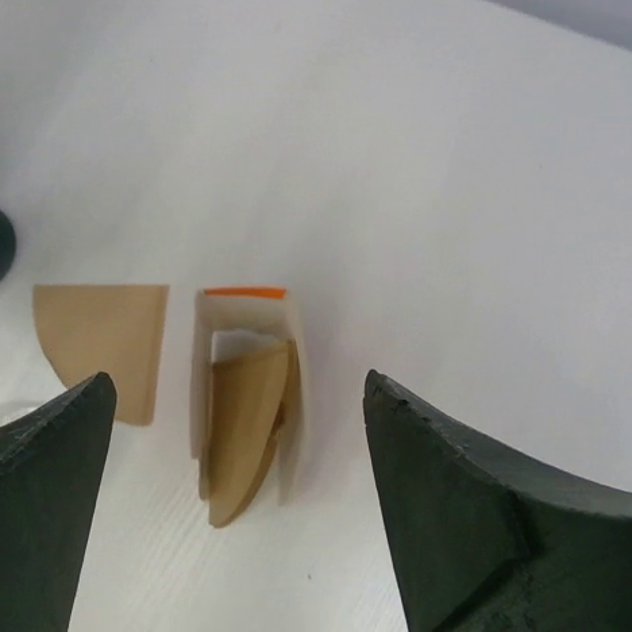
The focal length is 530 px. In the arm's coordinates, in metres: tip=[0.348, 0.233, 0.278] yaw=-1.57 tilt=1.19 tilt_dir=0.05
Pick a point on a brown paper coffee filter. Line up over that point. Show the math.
Brown paper coffee filter: at (95, 328)
Where the gripper would land: (275, 436)
Error right in the image: about -0.152 m
Error up in the image: about 0.095 m
Image right, in the arm's axes = (cos(yaw), sin(yaw)) = (cos(-1.57), sin(-1.57)) = (0.001, -1.000)
Image up, in the arm's axes = (-sin(yaw), cos(yaw)) = (1.000, 0.001)
Move = error right * image right + error up * image up = -0.152 * (0.001, -1.000) + 0.095 * (1.000, 0.001) = (0.095, 0.152) m
Goal = tip + move = (0.348, 0.233) + (0.095, 0.152) = (0.443, 0.385) m
Distance to move = sqrt(0.095^2 + 0.152^2) = 0.179 m
Lined up already (within 0.02 m)? 0.179 >= 0.02, so no
